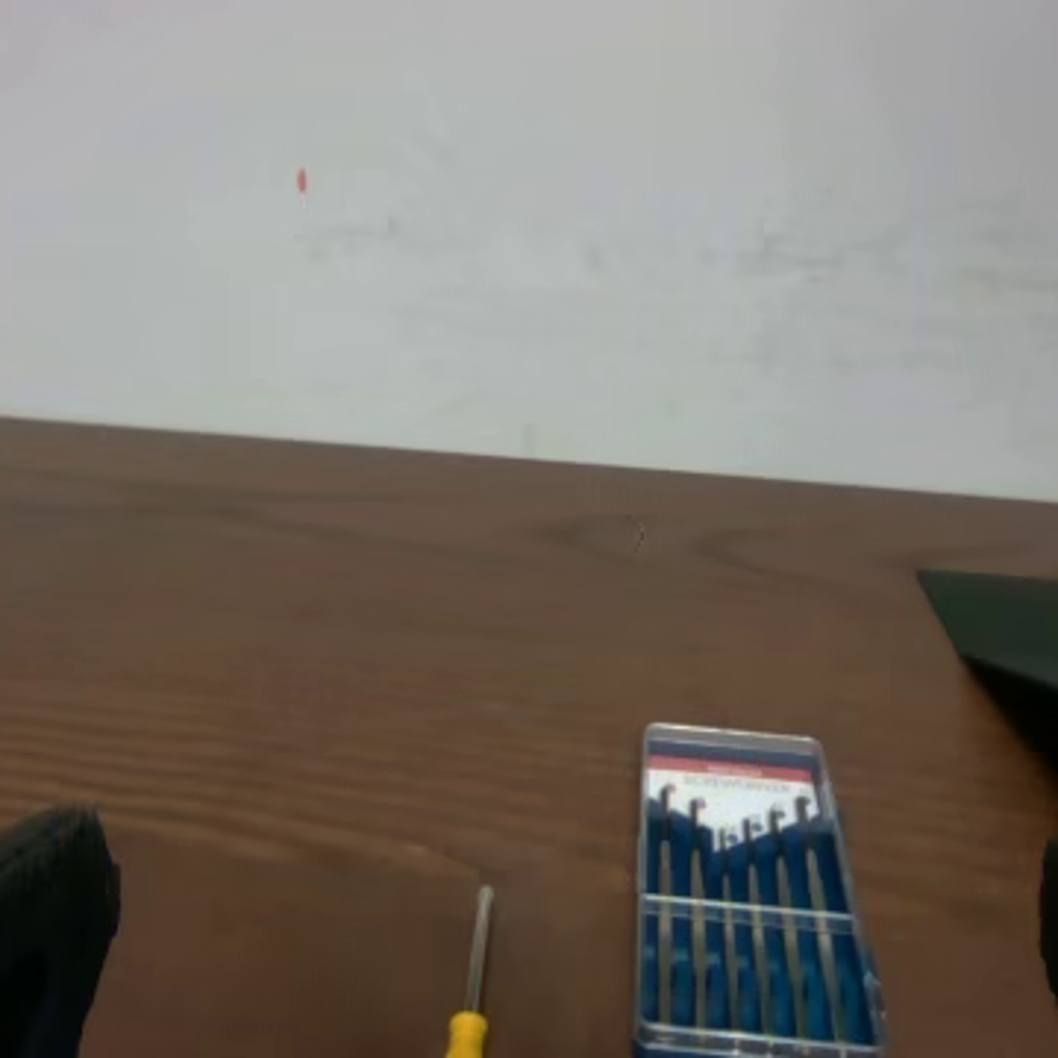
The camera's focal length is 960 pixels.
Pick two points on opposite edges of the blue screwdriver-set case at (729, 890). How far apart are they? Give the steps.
True span ~ 7.1 cm
Opposite edges: (639, 890), (850, 890)
Span in pixels = 850 - 639 = 211 px
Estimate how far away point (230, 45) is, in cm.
53.5
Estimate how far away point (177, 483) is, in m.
0.580
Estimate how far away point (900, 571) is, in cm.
52.9
